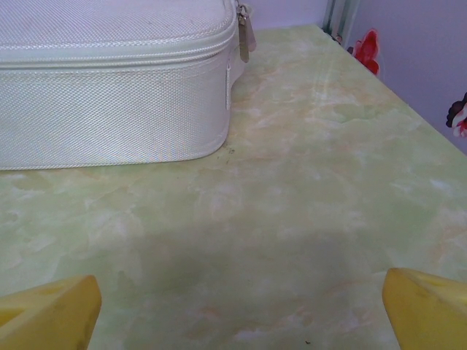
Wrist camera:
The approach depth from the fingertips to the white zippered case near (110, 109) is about 11 cm.
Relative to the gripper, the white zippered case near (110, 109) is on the left.
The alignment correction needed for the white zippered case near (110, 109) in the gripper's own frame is 8 cm left and 4 cm up.
